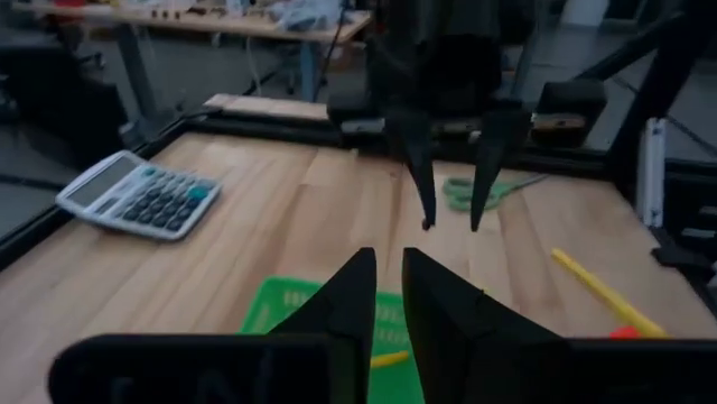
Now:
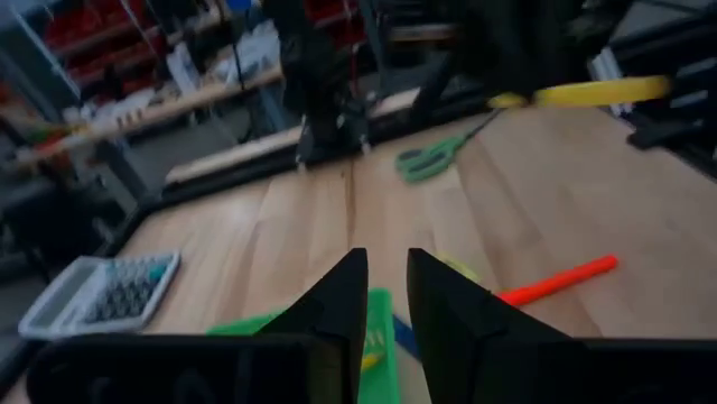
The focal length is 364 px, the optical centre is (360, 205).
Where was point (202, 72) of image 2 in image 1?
[252, 2]
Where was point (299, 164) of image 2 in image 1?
[353, 148]
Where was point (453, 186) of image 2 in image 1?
[493, 228]
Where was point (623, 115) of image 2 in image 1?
[651, 227]
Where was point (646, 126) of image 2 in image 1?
[669, 246]
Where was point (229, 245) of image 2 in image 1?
[270, 196]
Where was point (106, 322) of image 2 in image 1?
[144, 225]
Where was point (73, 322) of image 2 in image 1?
[110, 212]
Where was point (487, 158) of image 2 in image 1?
[528, 216]
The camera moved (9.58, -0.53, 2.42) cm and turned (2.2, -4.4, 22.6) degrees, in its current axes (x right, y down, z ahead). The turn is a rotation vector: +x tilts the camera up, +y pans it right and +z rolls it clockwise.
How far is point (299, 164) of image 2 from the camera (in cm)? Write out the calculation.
Same point in image 1: (353, 148)
Lens distortion: small
With the camera's turn undone = (353, 148) rotated by (-2.2, 4.4, -22.6) degrees = (362, 164)
Disparity in x = 362 - 299 = 63 px
Pixels from centre = 362 - 360 = 2 px
Depth = (focal length · move right - pixels from centre · move ahead) / disparity = (364 · 9.58 - 2 · 2.42) / 63 = (3487.12 - 4.84) / 63 = 3482.28 / 63 = 55.3 cm
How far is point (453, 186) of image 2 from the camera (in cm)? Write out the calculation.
Same point in image 1: (493, 228)
Lens distortion: small
With the camera's turn undone = (493, 228) rotated by (-2.2, 4.4, -22.6) degrees = (526, 182)
Disparity in x = 526 - 453 = 73 px
Pixels from centre = 526 - 360 = 166 px
Depth = (focal length · move right - pixels from centre · move ahead) / disparity = (364 · 9.58 - 166 · 2.42) / 73 = (3487.12 - 401.72) / 73 = 3085.4 / 73 = 42.3 cm
